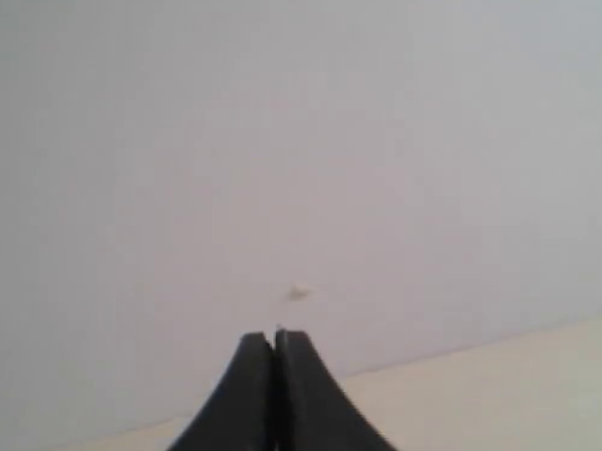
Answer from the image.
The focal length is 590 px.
The camera depth at pixel column 39, row 255 is 25in.
Pixel column 418, row 172 lies at roughly 27in from the camera.
From the viewpoint of this photo, pixel column 182, row 177 is 25in away.
The range from the camera to pixel column 308, row 134 is 26in.
As the crow flies, pixel column 308, row 134 to pixel column 434, row 259 is 9in.
From the viewpoint of this photo, pixel column 70, row 149 is 24in away.
